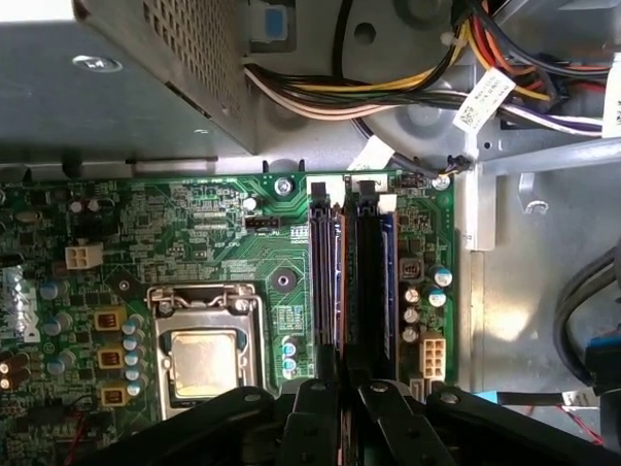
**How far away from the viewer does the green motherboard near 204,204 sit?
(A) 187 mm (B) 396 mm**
A

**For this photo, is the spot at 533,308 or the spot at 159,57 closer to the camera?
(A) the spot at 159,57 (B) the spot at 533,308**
A

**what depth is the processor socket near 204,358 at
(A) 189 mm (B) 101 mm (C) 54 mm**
A

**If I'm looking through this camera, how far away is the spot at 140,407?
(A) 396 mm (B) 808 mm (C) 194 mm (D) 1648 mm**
C

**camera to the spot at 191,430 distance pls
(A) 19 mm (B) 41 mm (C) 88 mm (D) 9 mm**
C

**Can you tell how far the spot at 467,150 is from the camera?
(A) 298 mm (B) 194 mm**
B

